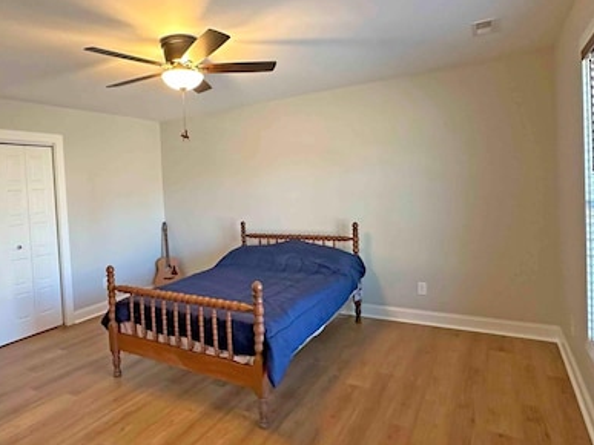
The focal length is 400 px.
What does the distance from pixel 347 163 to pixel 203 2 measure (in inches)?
101

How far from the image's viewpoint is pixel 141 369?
10.3 ft

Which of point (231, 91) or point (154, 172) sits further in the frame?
point (154, 172)

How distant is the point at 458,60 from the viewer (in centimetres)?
355

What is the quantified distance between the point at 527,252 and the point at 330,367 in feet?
6.49

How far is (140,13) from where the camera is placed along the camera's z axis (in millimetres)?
2001

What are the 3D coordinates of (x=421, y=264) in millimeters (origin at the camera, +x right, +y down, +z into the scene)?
(1154, 391, 4119)

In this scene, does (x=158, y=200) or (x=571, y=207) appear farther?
(x=158, y=200)

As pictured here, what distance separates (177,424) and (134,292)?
988 millimetres

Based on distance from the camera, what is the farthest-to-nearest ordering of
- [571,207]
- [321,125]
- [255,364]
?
[321,125]
[571,207]
[255,364]

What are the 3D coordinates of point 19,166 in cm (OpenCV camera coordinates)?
(-282, -57, 368)

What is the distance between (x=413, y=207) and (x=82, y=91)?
11.0 ft

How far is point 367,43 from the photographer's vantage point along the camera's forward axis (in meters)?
2.86

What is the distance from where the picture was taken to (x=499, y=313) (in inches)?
154

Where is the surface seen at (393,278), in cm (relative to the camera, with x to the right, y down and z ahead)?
(92, 54, 424)

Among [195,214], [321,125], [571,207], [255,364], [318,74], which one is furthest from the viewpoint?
[195,214]

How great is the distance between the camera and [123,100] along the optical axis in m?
3.93

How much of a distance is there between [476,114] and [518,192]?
30.1 inches

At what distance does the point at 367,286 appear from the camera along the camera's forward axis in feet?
14.3

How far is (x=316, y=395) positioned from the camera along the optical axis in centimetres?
285

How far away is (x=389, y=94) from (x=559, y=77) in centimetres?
133

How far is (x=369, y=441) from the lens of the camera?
7.81 ft

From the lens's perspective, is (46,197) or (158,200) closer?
(46,197)
